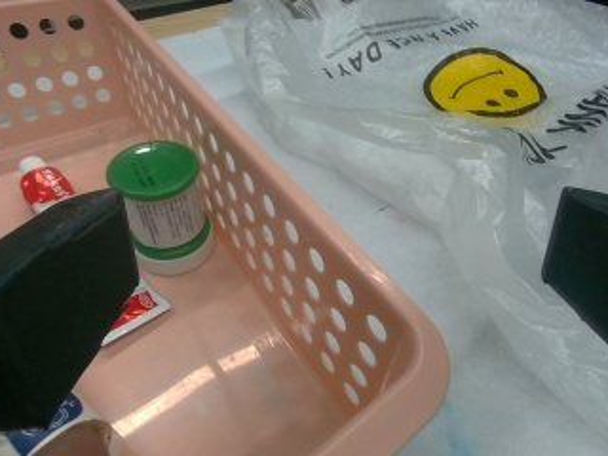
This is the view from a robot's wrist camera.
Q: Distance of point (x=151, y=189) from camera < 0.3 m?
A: yes
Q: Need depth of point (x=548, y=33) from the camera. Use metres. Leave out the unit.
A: 0.406
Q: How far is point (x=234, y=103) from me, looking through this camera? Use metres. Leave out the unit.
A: 0.323
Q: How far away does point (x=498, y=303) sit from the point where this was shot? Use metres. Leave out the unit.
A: 0.208
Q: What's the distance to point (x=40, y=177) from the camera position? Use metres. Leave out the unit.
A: 0.231
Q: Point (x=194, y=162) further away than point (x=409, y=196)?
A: no
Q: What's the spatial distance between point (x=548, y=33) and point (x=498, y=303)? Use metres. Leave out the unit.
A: 0.341
